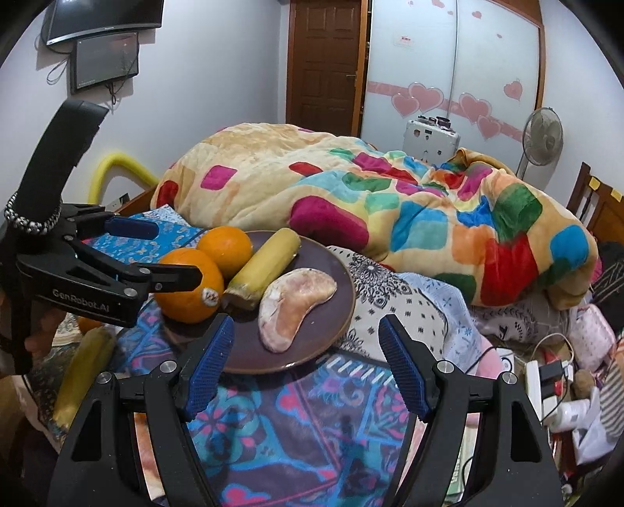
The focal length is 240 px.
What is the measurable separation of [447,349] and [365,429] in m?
0.251

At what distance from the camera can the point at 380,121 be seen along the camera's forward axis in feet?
5.424

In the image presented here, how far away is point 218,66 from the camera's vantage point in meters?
1.355

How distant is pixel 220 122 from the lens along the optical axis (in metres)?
1.668

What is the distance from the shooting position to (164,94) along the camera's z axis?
41.65 inches

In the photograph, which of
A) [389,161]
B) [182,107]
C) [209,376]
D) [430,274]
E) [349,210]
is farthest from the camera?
[182,107]

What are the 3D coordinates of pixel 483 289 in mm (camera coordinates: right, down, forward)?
(347, 61, 374)

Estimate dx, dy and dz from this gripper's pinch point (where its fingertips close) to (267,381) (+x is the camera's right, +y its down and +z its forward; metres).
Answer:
(-0.031, 0.061, 0.044)

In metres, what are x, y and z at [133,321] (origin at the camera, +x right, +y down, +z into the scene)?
(-0.084, 0.031, 0.094)

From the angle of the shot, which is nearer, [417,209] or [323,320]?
[323,320]

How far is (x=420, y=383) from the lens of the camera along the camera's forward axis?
2.61 inches

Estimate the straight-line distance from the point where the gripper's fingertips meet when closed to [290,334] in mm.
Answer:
70

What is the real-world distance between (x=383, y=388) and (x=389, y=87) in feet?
6.620

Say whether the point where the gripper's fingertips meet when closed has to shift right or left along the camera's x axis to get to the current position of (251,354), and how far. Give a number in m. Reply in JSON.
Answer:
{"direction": "left", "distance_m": 0.044}

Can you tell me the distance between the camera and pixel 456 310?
1.082 ft

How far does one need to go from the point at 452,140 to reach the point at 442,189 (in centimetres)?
78.1

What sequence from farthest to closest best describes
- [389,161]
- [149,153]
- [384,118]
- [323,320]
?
1. [384,118]
2. [149,153]
3. [389,161]
4. [323,320]

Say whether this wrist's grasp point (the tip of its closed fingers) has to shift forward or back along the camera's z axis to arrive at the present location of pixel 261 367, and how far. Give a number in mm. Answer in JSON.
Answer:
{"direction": "forward", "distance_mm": 34}

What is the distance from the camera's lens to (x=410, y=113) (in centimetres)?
151.0

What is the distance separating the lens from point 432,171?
0.830 metres

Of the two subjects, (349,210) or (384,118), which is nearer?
(349,210)

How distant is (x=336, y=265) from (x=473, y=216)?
1.574 feet

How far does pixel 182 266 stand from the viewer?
0.472 ft

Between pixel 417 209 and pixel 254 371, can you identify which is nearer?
pixel 254 371

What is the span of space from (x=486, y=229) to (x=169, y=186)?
0.871 m

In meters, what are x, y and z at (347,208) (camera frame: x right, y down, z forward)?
(0.082, -0.097, 0.457)

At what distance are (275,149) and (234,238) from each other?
1.936 ft
